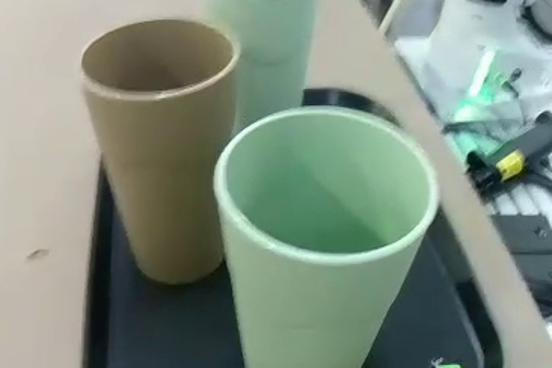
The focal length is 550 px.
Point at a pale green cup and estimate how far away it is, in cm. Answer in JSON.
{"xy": [326, 193], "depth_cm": 26.3}
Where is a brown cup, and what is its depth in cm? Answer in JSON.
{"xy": [159, 76], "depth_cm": 31.5}
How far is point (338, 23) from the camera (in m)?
0.64
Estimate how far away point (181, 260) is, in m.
0.33
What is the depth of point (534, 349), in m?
0.34
